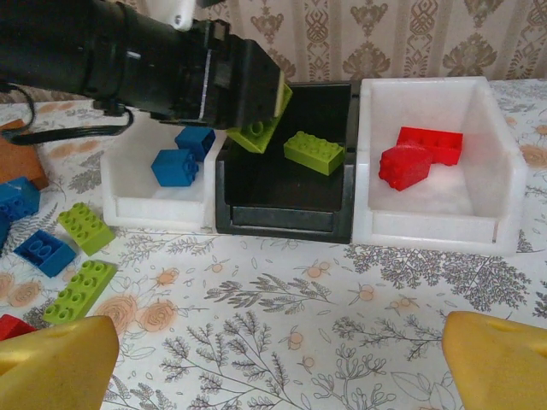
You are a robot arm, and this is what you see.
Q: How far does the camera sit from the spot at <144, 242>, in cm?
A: 34.6cm.
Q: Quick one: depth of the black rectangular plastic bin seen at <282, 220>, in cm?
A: 29.0cm.
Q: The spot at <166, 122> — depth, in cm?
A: 24.9cm.
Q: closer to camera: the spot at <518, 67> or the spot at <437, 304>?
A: The spot at <437, 304>.
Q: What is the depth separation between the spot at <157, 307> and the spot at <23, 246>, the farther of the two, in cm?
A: 4.6cm.
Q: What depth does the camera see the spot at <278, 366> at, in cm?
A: 24.2cm.
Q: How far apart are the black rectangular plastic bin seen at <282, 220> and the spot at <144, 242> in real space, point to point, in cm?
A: 15.4cm.
